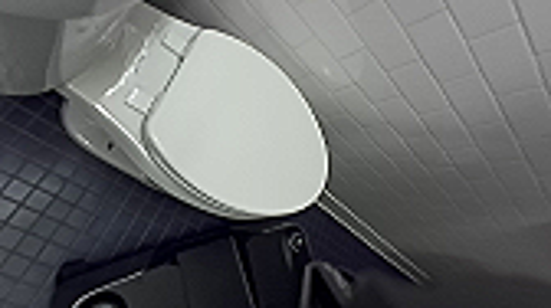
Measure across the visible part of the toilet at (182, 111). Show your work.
Physical size ≈ 32.8 cm
Endpoints: (147, 182), (222, 33)
Size in the image = sqrt((222 - 147)^2 + (182 - 33)^2) = 167 px
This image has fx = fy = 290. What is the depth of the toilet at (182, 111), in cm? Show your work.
Depth = focal length * physical size / size in the image = 290 * 32.8 / 167 = 57.0 cm
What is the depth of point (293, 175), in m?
0.668
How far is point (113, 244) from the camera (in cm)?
85.4
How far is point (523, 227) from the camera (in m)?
0.931
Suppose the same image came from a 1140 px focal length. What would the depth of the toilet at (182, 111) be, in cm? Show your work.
Depth = focal length * physical size / size in the image = 1140 * 32.8 / 167 = 223.9 cm
